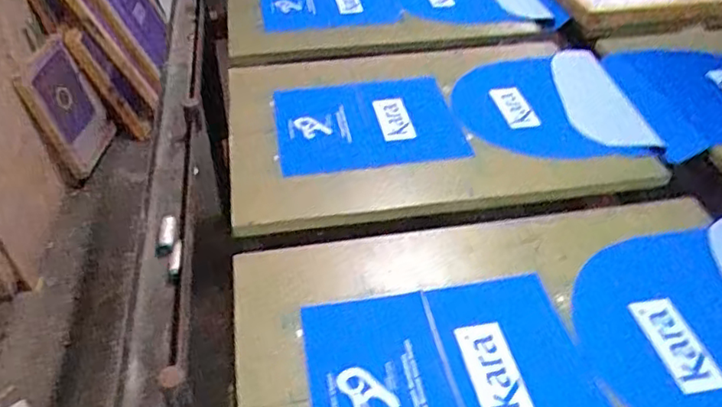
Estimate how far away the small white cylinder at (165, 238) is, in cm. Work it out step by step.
Edges: (171, 214), (162, 256)
Physical span ≈ 5.6 cm
Apparent span = √((171 - 162)² + (256 - 214)²) = 43 px
Focal length ≈ 610 px
Distance = focal length × physical span / apparent span = 610 × 5.6 / 43 = 79.4 cm
